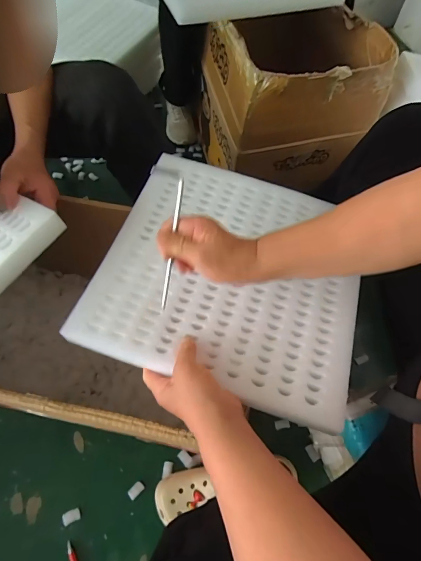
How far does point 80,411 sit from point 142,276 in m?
0.18

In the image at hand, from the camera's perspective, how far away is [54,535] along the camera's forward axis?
58.4 centimetres

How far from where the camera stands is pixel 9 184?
455 mm

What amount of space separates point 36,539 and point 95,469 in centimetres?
13.7

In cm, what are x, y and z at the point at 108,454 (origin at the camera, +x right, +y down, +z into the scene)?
(-20.0, 34.1, 64.7)

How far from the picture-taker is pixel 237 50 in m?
0.64

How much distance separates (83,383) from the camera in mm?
660

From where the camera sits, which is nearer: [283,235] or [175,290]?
[283,235]

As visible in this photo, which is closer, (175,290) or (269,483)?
(269,483)

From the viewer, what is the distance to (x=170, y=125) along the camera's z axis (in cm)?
105.0

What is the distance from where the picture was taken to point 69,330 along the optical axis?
0.41 m

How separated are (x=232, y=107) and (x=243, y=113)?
0.06 metres

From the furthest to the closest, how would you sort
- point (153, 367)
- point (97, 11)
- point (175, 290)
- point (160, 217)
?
point (97, 11) → point (160, 217) → point (175, 290) → point (153, 367)

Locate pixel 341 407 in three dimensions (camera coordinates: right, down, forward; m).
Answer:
(0.143, 0.139, 0.361)

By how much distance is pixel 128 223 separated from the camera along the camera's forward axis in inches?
19.36

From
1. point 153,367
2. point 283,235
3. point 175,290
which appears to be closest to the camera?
point 283,235

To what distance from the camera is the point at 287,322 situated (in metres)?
0.41

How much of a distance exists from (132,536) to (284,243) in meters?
0.58

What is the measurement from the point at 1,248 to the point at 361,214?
16.74 inches

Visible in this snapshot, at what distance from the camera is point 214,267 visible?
34.2cm

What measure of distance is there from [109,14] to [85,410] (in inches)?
42.47

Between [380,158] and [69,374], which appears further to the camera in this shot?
[69,374]

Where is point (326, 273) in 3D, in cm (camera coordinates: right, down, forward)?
(13.0, -0.8, 36.7)
